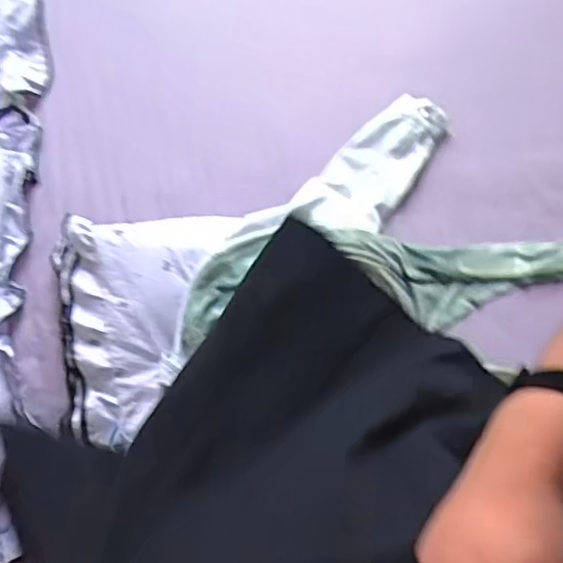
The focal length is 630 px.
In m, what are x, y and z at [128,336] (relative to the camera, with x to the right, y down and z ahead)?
(-0.226, 0.084, 0.908)

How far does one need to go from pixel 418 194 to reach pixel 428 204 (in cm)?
2.4

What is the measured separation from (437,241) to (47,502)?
0.806m

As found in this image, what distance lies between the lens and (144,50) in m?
1.462

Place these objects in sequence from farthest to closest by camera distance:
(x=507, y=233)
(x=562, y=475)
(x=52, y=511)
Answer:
(x=507, y=233) → (x=52, y=511) → (x=562, y=475)

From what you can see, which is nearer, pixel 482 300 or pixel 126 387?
pixel 126 387

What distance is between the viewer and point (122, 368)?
89.2 centimetres

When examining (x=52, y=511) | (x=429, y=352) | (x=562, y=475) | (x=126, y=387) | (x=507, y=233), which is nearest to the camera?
(x=562, y=475)

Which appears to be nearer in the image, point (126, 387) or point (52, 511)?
point (52, 511)

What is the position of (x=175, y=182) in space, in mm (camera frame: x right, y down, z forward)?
(-239, -210, 1429)

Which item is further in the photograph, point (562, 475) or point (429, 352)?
point (429, 352)

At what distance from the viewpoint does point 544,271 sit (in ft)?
3.625

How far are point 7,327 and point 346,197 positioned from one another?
61.8 centimetres

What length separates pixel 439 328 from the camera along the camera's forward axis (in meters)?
1.059

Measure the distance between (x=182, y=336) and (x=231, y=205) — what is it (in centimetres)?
71.8

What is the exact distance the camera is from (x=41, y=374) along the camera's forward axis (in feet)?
3.316

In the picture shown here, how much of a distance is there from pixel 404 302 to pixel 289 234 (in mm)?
241

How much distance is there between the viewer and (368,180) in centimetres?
116.5

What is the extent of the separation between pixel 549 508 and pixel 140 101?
123.8 cm

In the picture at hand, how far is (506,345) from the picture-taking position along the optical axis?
105.1cm

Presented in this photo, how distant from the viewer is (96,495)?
23.41 inches

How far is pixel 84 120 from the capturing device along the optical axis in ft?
4.259

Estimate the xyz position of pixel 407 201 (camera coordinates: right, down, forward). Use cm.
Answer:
(21.2, -12.9, 112.9)
